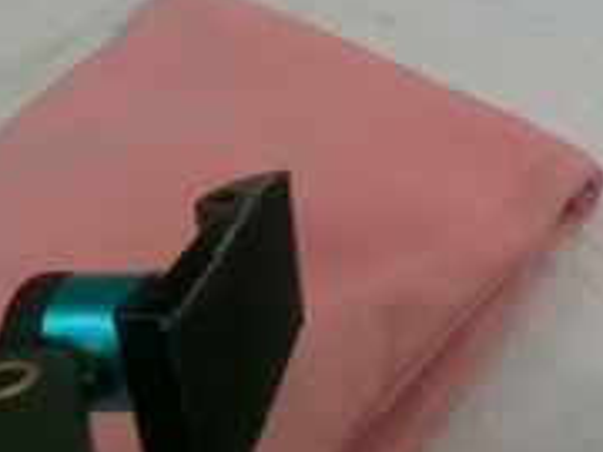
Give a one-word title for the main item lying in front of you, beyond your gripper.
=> Fabric
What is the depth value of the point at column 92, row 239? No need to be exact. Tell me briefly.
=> I'd say 20 cm.
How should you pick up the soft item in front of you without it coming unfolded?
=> Grip all the folded layers together
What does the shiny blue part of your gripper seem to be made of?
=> It seems to be made of metal with a glossy blue finish.
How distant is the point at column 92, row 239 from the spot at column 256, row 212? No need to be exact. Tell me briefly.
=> Looks like 11 cm.
